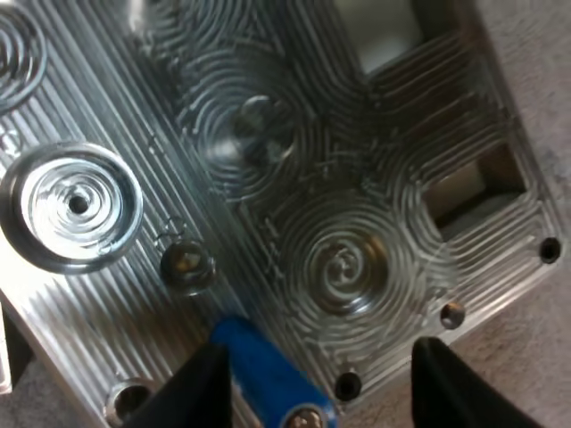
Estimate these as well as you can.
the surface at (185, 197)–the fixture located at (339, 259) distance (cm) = 6
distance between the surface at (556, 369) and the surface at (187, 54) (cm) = 25
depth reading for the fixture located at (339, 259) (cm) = 19
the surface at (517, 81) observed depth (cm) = 27
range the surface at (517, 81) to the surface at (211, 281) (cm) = 18
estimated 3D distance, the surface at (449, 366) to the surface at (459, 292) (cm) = 11
